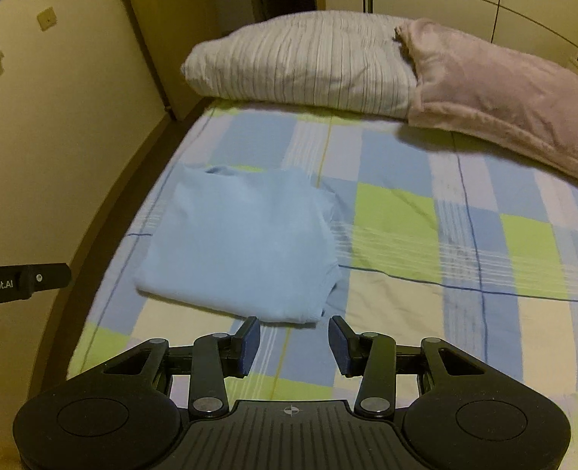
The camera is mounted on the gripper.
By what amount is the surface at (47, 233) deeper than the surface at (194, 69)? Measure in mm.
284
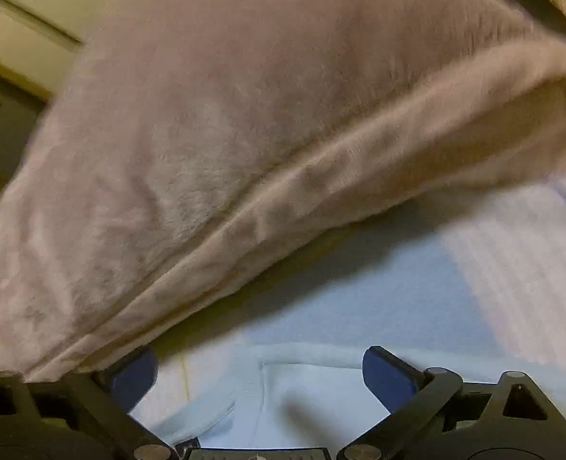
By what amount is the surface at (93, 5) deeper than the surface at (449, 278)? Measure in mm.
1097
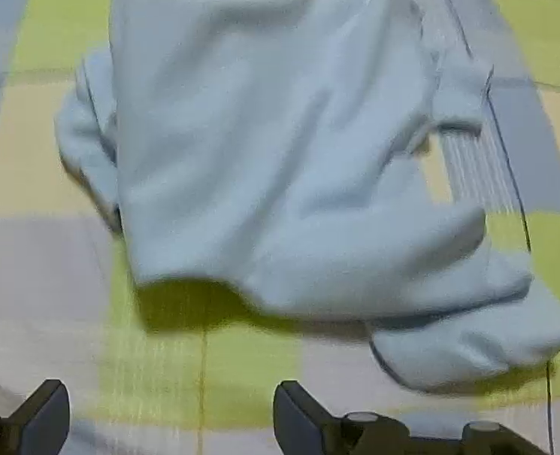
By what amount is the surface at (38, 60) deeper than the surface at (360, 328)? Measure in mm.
93
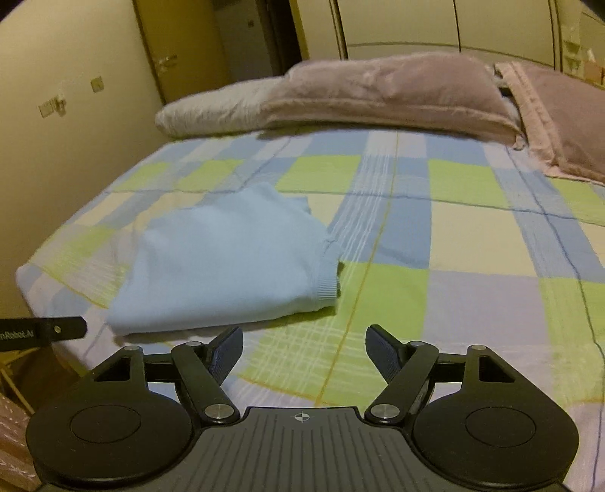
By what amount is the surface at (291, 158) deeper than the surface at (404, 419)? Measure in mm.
577
